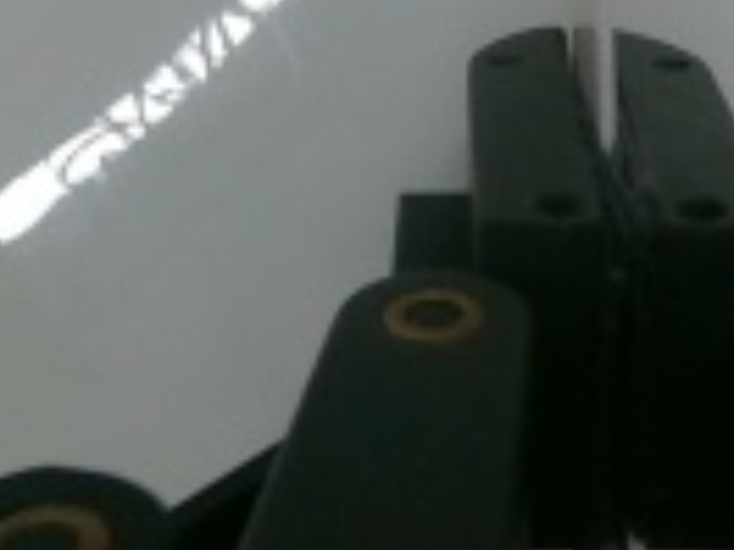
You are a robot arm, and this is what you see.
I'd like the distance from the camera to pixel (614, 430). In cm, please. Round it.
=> ~9 centimeters
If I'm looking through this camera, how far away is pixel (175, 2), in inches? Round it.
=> ~6 inches
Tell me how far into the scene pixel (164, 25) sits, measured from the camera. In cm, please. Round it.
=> ~15 centimeters
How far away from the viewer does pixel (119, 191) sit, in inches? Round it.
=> ~6 inches
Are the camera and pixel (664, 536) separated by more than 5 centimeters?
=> yes
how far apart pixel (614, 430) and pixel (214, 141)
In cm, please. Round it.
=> ~8 centimeters
